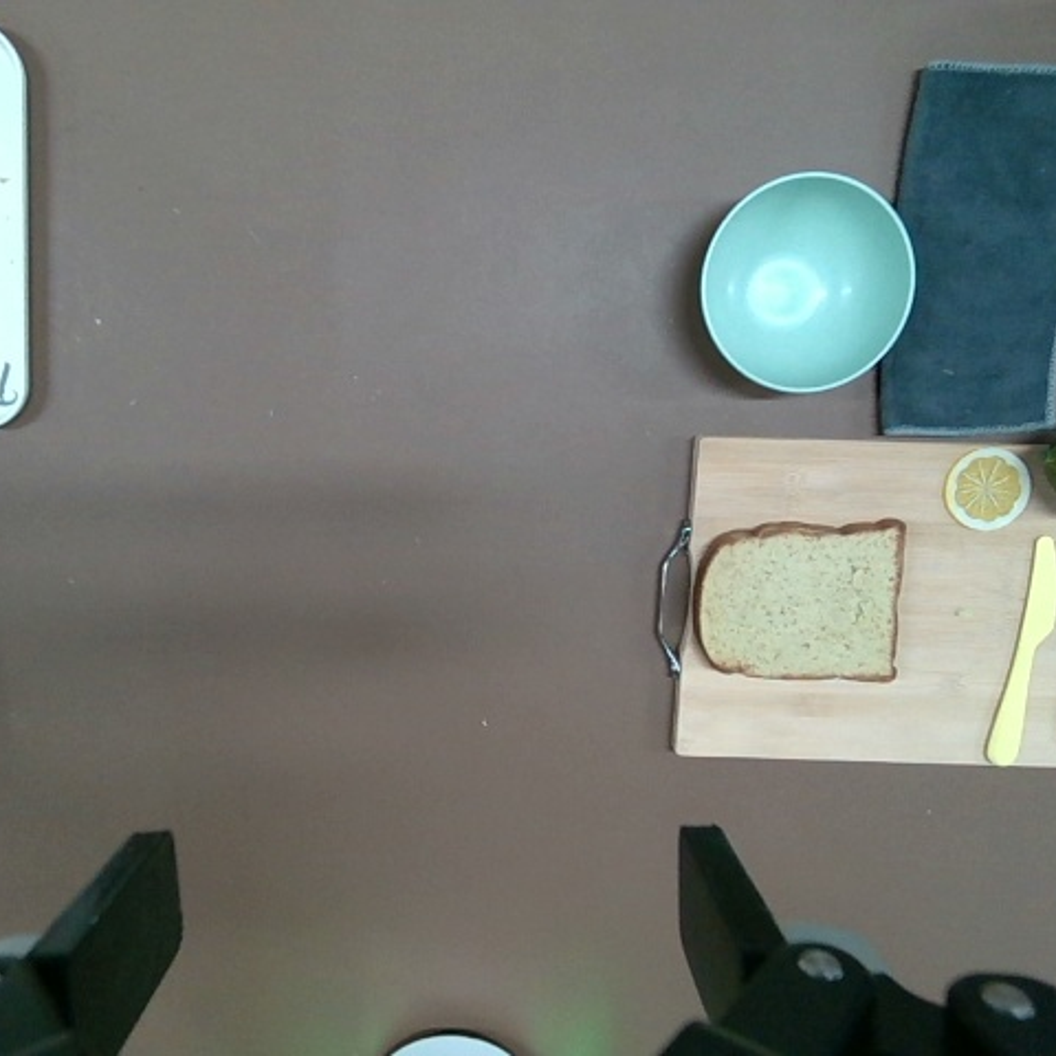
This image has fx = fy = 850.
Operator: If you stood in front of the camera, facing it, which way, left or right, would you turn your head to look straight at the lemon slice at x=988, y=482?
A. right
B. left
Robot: B
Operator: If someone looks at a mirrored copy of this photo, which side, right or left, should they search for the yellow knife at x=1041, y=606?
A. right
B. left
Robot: B
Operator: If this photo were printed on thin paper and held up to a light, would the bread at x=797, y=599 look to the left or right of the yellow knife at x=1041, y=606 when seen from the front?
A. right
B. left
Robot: B
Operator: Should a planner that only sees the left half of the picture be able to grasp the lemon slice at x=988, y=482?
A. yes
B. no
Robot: B
